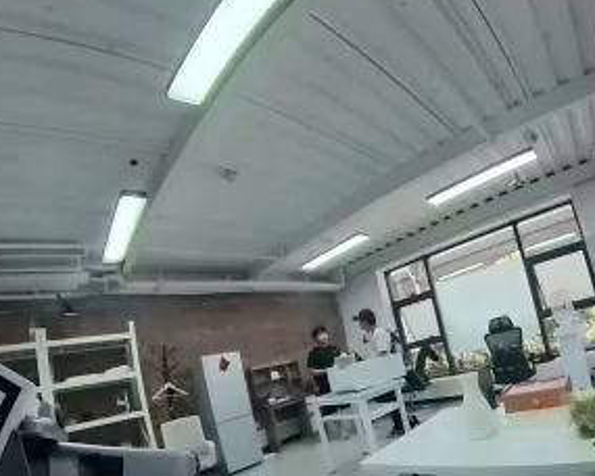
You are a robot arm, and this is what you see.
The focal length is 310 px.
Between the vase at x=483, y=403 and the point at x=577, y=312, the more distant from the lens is the point at x=577, y=312.
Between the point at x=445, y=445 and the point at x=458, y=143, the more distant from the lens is the point at x=458, y=143.
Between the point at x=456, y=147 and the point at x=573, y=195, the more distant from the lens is the point at x=573, y=195.
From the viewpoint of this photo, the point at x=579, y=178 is 3.04 m away.
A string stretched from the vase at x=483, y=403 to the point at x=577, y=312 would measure 3.89 m.
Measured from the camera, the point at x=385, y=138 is 2.76 m away.
